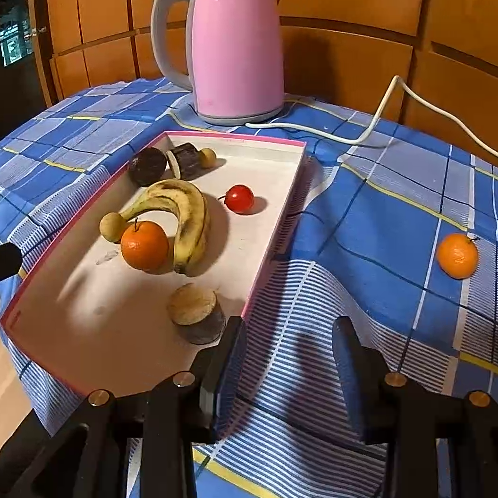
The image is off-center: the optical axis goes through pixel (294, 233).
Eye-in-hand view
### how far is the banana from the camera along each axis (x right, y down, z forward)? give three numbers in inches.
(-3.8, -1.7, 9.5)

